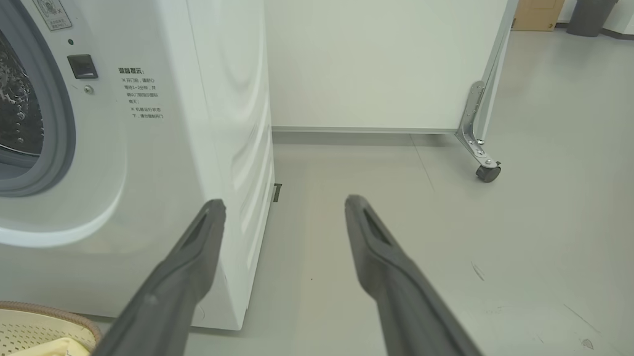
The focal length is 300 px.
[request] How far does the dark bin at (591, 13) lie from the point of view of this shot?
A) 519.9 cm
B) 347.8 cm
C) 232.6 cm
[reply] C)
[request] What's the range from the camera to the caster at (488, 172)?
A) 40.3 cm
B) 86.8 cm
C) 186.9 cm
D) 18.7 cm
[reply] B)
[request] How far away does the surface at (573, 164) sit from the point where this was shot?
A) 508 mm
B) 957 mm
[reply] B)
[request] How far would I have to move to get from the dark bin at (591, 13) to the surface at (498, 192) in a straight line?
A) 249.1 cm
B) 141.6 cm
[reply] A)
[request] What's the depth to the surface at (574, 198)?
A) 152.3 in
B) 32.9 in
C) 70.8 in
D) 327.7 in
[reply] B)
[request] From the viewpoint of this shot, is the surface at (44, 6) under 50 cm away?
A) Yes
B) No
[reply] A)
